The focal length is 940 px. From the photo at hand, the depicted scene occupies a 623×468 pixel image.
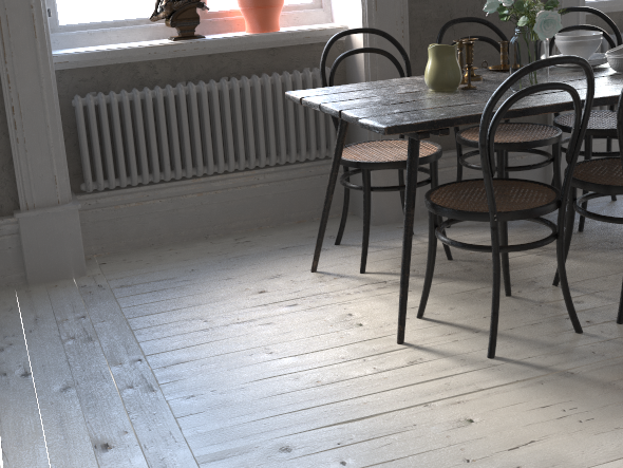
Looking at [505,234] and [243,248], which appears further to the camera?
[243,248]

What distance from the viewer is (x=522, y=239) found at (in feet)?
13.1

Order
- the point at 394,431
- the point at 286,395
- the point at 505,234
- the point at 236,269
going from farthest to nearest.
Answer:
the point at 236,269 → the point at 505,234 → the point at 286,395 → the point at 394,431

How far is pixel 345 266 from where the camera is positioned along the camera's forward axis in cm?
381

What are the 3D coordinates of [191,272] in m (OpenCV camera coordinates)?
(-0.50, 0.16, 3.86)

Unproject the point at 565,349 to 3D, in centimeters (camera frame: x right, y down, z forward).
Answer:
(79, 36, 295)

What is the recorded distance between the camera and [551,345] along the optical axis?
297cm

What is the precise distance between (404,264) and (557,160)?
4.06ft

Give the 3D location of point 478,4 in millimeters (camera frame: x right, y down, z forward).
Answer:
(769, -1054, 4286)

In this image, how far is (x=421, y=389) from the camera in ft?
9.02

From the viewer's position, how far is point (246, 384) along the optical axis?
2842 millimetres

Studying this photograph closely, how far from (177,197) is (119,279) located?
0.55 m

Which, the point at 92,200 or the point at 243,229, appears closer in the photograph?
the point at 92,200

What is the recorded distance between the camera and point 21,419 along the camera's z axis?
2715mm

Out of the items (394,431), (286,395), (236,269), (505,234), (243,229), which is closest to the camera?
(394,431)

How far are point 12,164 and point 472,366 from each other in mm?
2022

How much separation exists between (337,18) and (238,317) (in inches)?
66.9

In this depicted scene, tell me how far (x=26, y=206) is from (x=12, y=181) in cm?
12

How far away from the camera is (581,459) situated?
7.66 feet

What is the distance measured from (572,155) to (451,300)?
2.48 feet

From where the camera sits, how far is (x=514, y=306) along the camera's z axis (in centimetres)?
330

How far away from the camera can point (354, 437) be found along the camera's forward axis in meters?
2.50

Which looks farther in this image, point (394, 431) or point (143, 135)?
point (143, 135)
